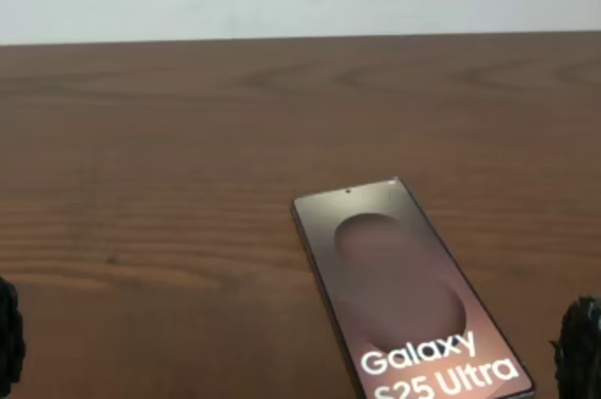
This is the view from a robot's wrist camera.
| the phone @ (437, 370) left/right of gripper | Right |
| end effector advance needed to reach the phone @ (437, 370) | 10.9 cm |
